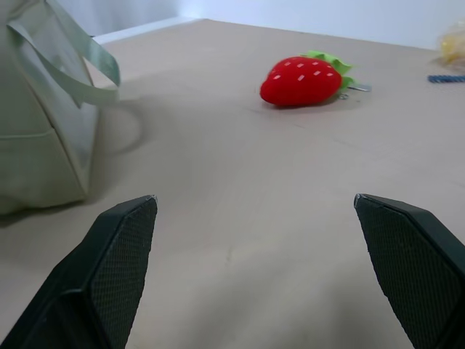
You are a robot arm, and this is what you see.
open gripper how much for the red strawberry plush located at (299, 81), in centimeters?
6.0
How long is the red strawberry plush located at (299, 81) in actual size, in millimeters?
99
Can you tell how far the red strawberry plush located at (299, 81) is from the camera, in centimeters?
34.7
